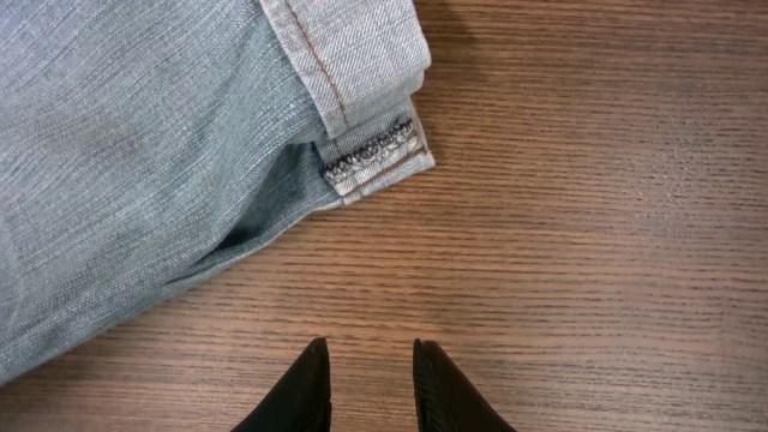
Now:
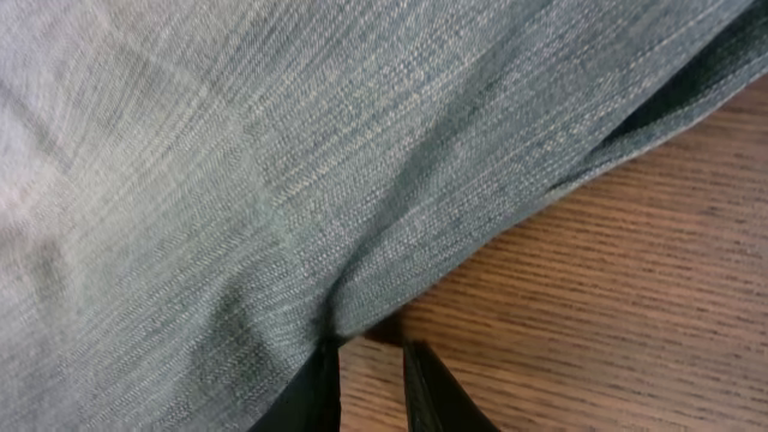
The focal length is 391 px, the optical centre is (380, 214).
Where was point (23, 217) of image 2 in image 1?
out of view
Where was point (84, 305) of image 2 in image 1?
out of view
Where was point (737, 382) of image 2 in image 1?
[455, 229]
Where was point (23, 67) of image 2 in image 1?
out of view
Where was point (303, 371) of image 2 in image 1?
on the gripper
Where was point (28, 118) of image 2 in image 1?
out of view
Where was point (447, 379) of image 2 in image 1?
on the gripper
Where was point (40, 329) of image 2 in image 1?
out of view
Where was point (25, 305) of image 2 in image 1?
out of view
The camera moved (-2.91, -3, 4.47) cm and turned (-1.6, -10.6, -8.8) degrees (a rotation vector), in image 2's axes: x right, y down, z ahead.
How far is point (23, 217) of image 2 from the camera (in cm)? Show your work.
Match in image 1: out of view, so can't triangulate
Depth ~ 13.5 cm
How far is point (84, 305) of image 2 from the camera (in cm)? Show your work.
Match in image 1: out of view, so can't triangulate
Depth ~ 13.3 cm
